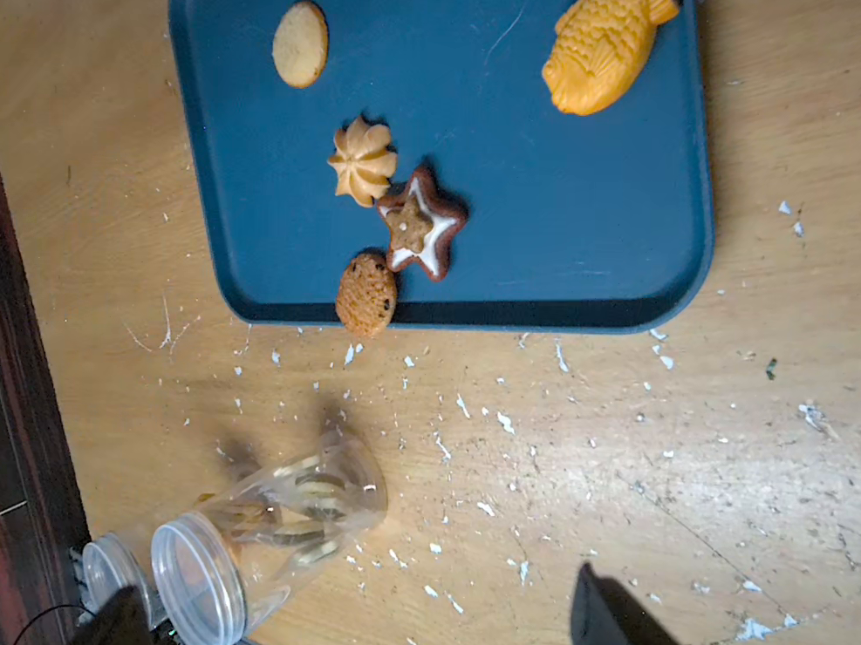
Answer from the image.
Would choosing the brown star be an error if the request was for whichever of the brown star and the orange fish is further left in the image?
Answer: no
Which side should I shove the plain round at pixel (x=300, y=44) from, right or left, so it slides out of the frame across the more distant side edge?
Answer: left
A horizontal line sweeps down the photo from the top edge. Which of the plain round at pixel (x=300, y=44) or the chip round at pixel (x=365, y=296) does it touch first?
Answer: the plain round
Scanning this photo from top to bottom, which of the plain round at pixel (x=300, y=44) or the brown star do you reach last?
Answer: the brown star
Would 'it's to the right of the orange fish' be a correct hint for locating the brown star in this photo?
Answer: no
